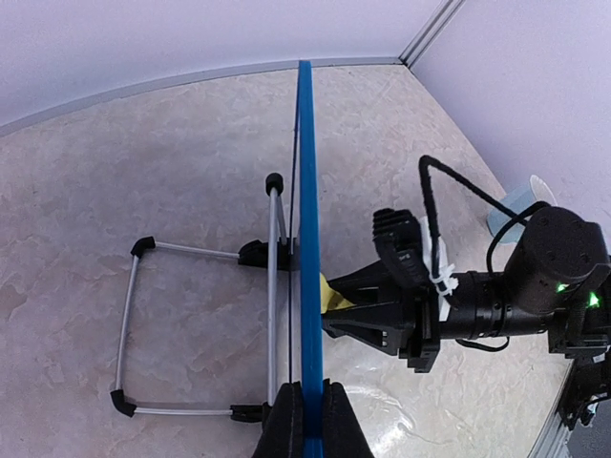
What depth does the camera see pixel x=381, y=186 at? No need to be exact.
18 in or so.

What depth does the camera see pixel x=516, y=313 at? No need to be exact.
9 in or so.

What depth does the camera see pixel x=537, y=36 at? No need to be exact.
19 in or so.

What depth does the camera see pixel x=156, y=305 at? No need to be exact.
11 in or so.

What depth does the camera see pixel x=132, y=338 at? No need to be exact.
10 in or so.

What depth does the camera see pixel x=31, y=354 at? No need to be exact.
8 in or so.

